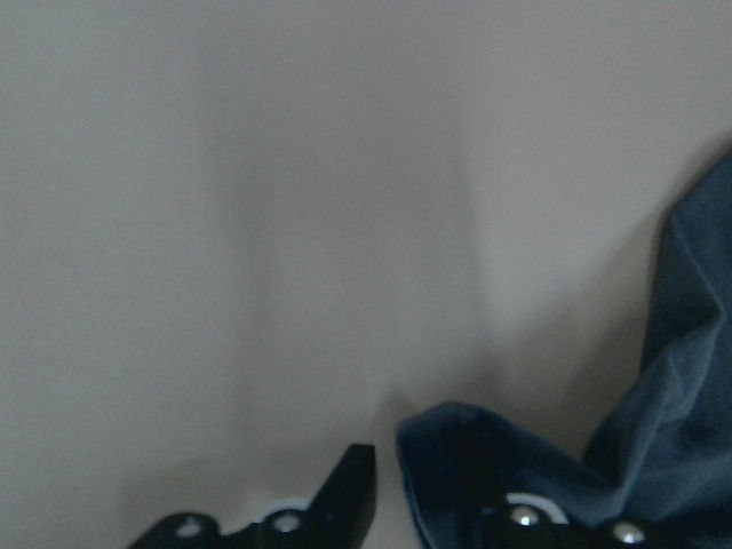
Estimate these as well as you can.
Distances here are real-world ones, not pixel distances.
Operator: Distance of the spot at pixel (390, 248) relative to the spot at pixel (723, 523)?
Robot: 15.6 cm
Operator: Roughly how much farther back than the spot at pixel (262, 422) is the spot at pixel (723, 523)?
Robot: 3.1 cm
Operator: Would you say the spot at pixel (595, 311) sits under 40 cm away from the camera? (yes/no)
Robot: yes
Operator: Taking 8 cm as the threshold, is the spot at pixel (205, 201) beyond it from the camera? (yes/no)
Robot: yes
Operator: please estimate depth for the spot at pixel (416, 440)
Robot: 17.0 cm
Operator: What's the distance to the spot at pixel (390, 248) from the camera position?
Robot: 17.2 cm
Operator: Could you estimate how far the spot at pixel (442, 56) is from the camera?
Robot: 18.0 cm
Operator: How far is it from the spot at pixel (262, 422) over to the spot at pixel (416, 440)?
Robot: 4.9 cm
